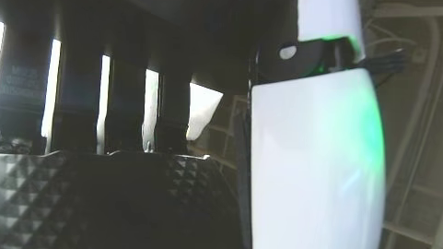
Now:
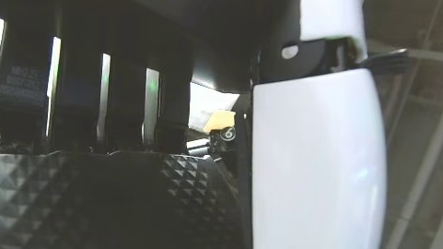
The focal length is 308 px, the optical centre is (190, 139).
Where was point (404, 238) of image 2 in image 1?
out of view
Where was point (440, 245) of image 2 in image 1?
out of view
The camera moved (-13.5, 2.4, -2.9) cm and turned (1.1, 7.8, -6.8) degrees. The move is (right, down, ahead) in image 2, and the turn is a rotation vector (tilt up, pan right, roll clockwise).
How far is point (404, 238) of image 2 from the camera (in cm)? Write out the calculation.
In image 1: out of view, so can't triangulate
Estimated depth ≈ 200.7 cm
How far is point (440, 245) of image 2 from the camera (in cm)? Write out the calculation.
In image 1: out of view, so can't triangulate
Estimated depth ≈ 192.3 cm
